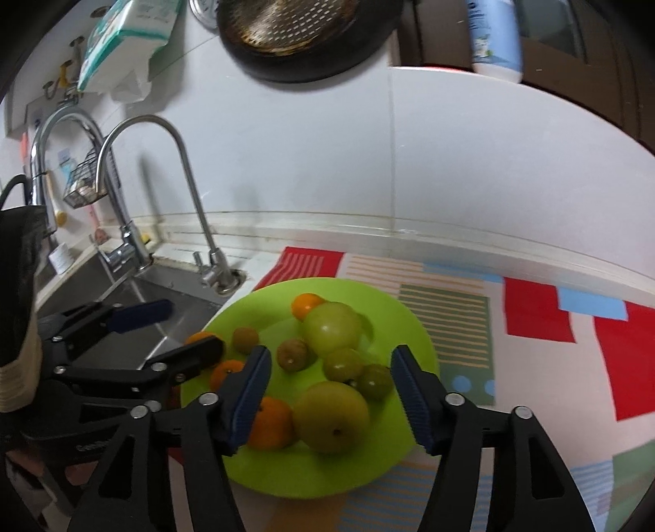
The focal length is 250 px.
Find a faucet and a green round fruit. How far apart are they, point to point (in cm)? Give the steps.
Faucet: pixel (224, 279), depth ≈ 33.4 cm
Green round fruit: pixel (330, 327), depth ≈ 19.1 cm
Offset in the image plane ≈ 15.5 cm
Depth offset = 33.4 - 19.1 = 14.3 cm
Distance = √(offset in the image plane² + depth offset²) = √(15.5² + 14.3²) = 21.1 cm
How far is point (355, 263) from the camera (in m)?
0.312
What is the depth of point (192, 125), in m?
0.302
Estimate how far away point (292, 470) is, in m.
0.132
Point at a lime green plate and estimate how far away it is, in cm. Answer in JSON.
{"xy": [294, 472], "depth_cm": 13.1}
